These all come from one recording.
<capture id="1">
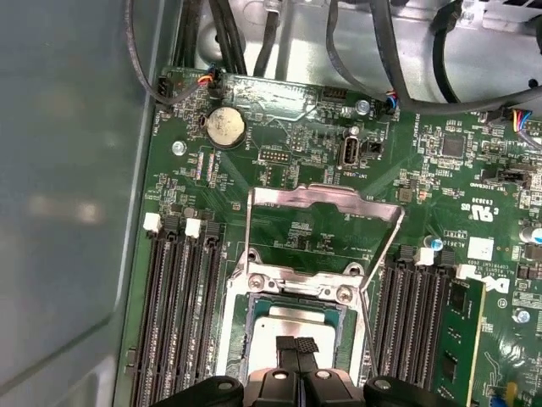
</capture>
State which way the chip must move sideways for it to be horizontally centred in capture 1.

left

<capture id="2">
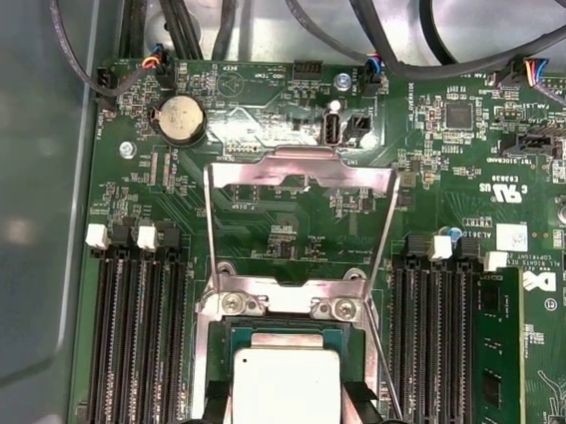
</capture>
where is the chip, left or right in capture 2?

right

